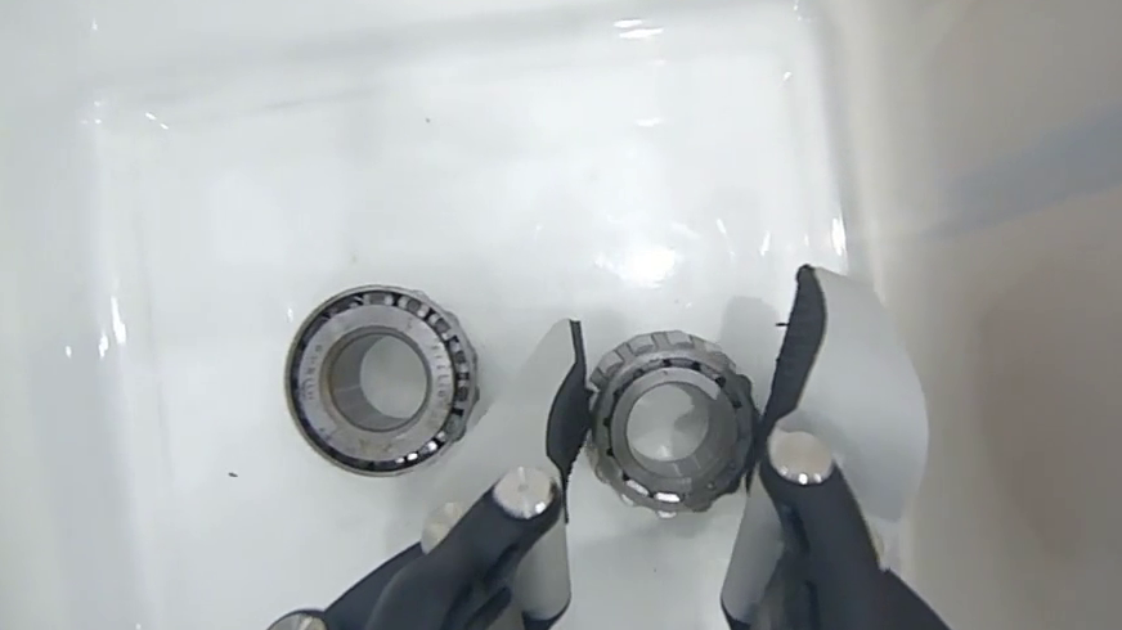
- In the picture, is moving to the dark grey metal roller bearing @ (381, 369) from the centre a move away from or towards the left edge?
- towards
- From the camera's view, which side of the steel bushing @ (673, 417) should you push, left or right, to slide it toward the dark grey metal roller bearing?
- right
